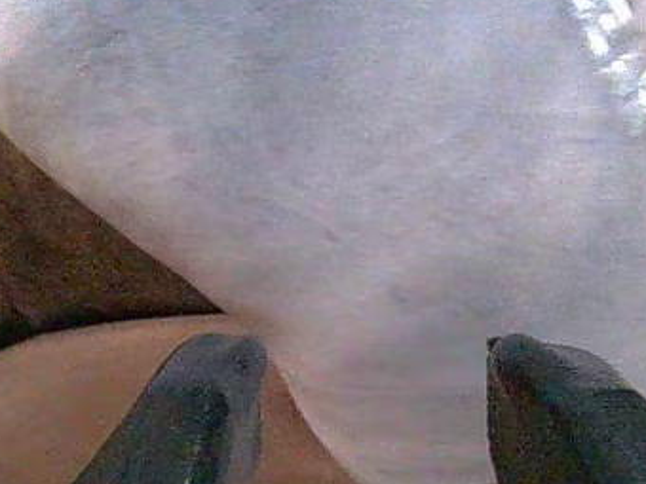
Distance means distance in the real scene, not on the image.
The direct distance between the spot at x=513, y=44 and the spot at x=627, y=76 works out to 1.7 inches.
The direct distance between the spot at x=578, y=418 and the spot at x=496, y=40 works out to 7.6 inches.
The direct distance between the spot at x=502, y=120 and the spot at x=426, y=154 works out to 1.1 inches.
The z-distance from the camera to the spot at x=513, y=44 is 9.8 inches.
